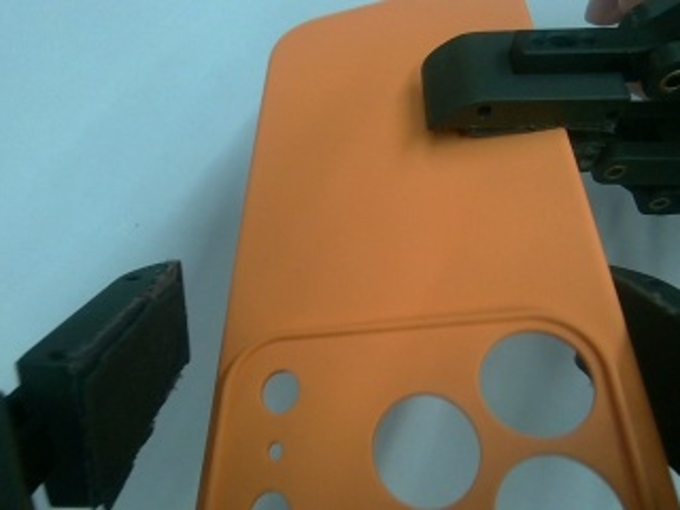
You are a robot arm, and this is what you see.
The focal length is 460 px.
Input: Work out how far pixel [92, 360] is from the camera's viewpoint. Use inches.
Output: about 2.6 inches
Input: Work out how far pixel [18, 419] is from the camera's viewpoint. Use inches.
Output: about 2.4 inches
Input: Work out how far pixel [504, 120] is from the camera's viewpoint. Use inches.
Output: about 3.5 inches
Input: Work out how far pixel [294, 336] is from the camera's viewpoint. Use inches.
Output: about 3.4 inches
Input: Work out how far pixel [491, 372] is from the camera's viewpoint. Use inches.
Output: about 7.0 inches
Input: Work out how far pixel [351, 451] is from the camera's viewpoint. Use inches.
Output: about 3.0 inches
